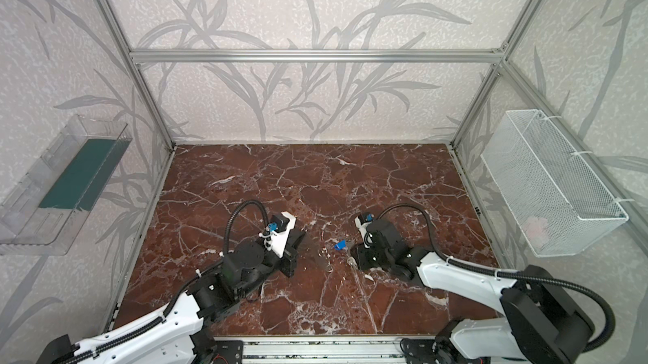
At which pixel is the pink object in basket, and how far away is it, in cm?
(535, 226), 75.6 cm
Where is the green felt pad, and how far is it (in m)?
(89, 170), 0.658 m
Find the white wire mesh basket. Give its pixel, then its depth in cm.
(567, 215), 62.0 cm
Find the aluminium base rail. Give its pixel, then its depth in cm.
(371, 356), 77.0 cm
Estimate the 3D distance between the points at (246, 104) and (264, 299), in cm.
68.8
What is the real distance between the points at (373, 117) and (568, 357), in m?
0.91
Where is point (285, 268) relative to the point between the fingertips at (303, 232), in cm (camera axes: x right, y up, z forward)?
-4.1, -6.2, -7.6
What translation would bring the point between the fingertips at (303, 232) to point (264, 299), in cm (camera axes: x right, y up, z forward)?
-11.0, -21.2, 11.2
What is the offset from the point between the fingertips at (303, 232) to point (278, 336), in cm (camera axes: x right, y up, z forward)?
-6.7, -28.6, 5.9
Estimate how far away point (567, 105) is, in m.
0.77
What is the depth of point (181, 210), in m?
1.04
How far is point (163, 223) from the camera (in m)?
1.00
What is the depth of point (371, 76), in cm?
105.8
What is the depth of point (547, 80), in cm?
83.1
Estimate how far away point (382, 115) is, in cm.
119.1
